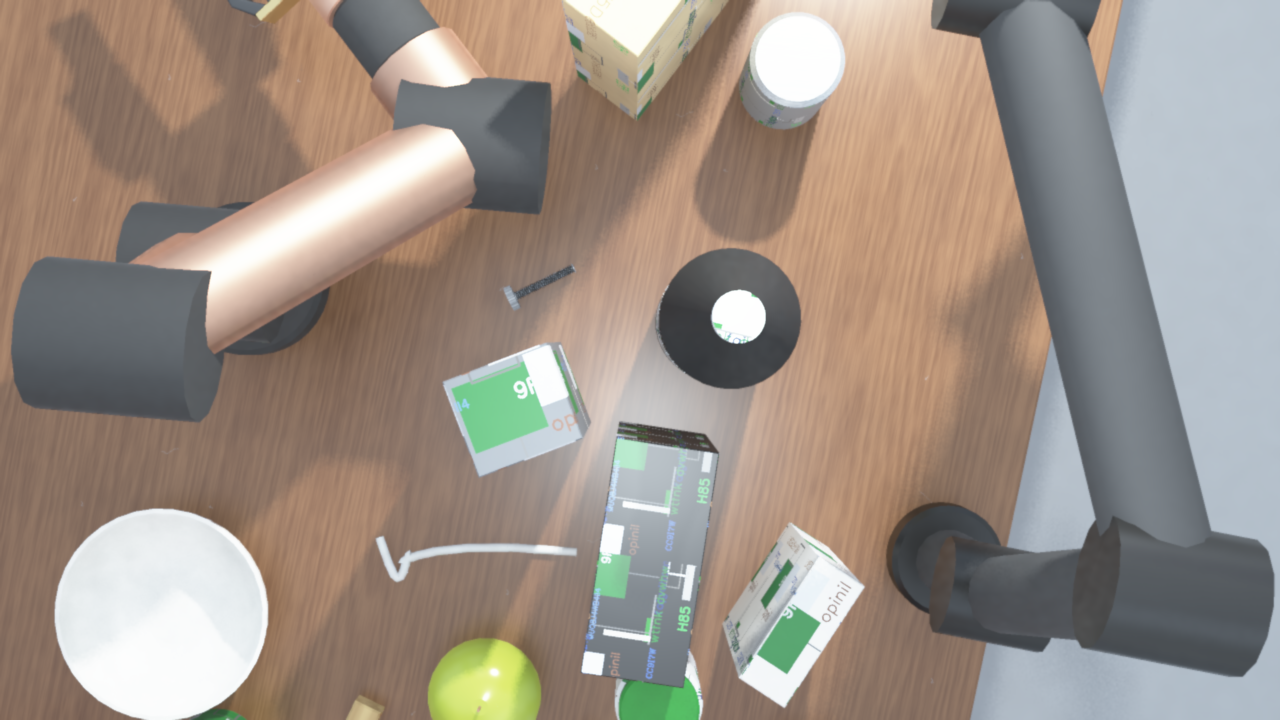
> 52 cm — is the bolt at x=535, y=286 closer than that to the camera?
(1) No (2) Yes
(1) No
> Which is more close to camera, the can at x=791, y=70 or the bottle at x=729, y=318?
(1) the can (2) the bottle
(2) the bottle
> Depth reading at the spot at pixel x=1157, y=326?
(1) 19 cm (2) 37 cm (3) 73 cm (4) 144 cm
(3) 73 cm
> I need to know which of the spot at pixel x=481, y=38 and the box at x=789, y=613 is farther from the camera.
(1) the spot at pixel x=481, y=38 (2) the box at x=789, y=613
(1) the spot at pixel x=481, y=38
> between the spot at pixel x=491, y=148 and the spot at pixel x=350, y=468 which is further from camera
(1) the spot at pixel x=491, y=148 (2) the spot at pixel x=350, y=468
(2) the spot at pixel x=350, y=468
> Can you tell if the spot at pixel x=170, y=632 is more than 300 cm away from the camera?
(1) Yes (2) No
(2) No
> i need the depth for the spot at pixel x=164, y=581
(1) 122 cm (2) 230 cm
(1) 122 cm
